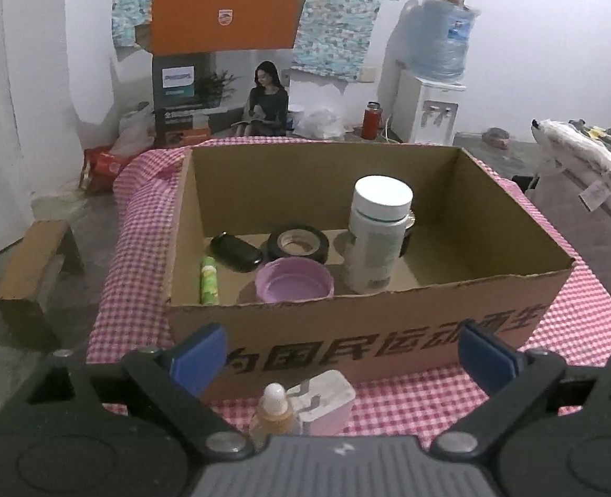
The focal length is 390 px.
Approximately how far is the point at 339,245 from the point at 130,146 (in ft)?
4.021

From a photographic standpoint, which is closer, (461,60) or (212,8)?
(212,8)

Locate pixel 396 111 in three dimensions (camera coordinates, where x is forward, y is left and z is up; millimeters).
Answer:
(1879, -451, 698)

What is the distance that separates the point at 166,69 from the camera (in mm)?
1037

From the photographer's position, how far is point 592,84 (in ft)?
6.106

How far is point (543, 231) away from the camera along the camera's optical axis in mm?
301

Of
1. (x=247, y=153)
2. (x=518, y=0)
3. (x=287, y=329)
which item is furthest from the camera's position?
(x=518, y=0)

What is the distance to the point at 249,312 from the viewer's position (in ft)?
0.733

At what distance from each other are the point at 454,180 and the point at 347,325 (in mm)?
276

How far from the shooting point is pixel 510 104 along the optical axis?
1.921 meters

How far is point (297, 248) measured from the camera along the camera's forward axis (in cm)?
42.4

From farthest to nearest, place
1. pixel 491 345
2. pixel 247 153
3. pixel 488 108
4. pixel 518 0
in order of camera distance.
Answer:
pixel 488 108, pixel 518 0, pixel 247 153, pixel 491 345

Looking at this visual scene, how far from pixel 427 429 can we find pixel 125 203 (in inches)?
21.37

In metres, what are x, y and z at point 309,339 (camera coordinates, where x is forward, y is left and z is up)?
(0.250, -0.002, -0.058)

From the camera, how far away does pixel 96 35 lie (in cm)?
135.4

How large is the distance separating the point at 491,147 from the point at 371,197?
197.8 cm

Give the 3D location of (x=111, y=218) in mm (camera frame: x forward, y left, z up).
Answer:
(1237, 669, 98)

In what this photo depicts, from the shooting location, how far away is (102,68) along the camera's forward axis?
144.8cm

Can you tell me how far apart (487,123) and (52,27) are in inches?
85.04

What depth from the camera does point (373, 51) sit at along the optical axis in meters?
1.748

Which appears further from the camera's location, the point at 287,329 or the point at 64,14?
the point at 64,14

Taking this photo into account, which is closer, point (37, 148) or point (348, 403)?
point (348, 403)

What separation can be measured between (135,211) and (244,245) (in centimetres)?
16.3
